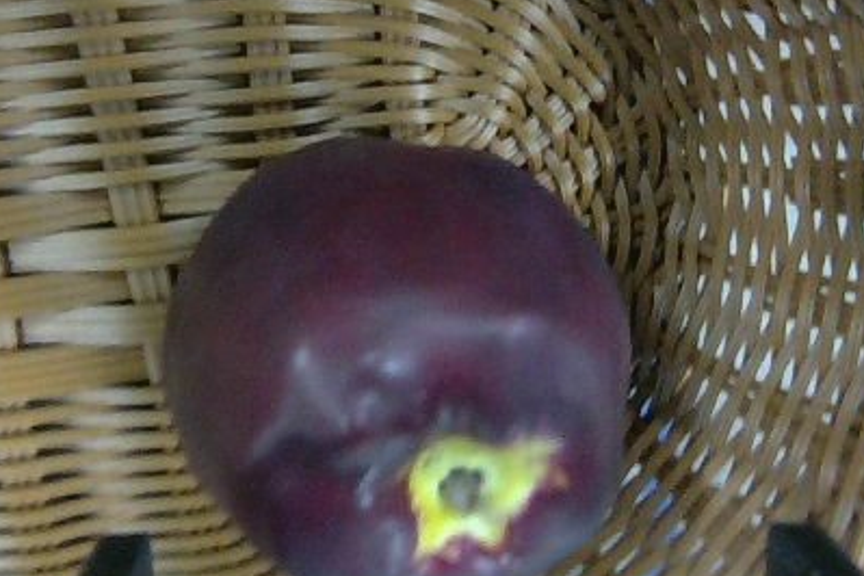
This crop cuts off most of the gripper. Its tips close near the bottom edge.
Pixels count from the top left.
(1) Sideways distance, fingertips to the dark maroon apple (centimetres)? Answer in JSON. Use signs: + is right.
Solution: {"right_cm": -0.9}
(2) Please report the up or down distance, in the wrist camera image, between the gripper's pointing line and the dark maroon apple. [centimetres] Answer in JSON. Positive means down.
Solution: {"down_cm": -3.7}
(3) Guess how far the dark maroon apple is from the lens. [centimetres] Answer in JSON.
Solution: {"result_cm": 14.2}
